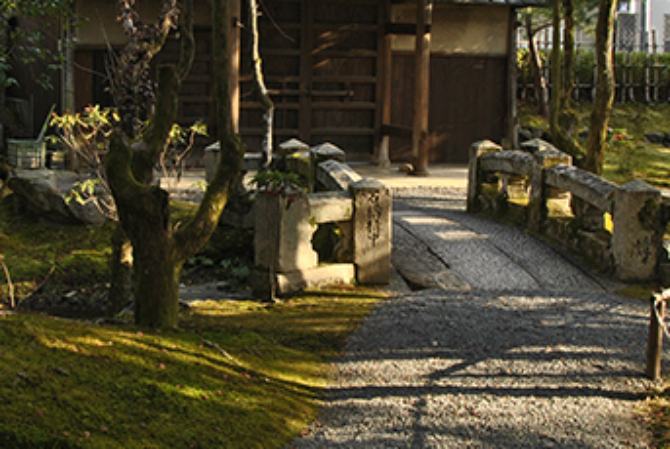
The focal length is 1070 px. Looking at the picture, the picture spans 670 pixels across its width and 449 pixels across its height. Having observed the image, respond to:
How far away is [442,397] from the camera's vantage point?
7.61 m

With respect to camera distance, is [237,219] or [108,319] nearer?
[108,319]

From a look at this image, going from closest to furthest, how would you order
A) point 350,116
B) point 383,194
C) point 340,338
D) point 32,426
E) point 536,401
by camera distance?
1. point 32,426
2. point 536,401
3. point 340,338
4. point 383,194
5. point 350,116

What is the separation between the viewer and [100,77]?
55.8ft

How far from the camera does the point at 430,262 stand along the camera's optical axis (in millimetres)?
12079

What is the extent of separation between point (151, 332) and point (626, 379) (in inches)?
140

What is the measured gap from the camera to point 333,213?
11.1 meters

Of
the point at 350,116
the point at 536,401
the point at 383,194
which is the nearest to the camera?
the point at 536,401

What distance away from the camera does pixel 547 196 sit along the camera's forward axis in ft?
44.2

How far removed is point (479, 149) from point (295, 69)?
5.06 meters

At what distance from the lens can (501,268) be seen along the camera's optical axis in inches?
466

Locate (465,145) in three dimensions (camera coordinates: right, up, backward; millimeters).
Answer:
(2460, 1496, -20181)

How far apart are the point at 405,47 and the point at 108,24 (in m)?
5.58

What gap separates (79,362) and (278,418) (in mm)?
1346

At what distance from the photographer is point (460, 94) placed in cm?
1995

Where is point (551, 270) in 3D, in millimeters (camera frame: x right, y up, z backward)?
(2396, -505, -11897)

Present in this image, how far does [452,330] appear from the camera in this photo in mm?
9301

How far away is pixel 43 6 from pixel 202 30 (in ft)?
27.0

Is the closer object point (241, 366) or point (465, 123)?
point (241, 366)

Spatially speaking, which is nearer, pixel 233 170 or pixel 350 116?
pixel 233 170

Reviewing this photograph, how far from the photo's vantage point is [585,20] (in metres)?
29.6

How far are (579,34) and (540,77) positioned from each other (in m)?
11.6

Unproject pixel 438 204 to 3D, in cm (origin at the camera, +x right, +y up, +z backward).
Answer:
(152, 31, -1580)
